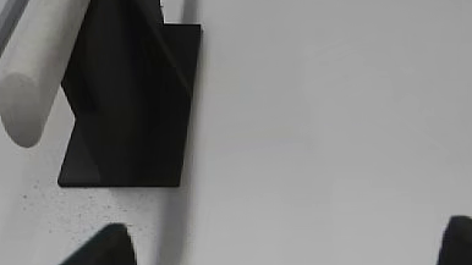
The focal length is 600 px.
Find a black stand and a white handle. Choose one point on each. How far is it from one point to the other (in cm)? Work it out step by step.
Black stand: at (129, 79), depth: about 37.5 cm
White handle: at (31, 79), depth: about 24.9 cm
Gap in the image plane: about 1.4 cm
Depth gap = 37.5 - 24.9 = 12.6 cm
Total distance = sqrt(gap in the image plane^2 + depth gap^2) = sqrt(1.4^2 + 12.6^2) = 12.7 cm
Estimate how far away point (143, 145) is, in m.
0.406
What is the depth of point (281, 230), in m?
0.374
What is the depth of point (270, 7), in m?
0.505
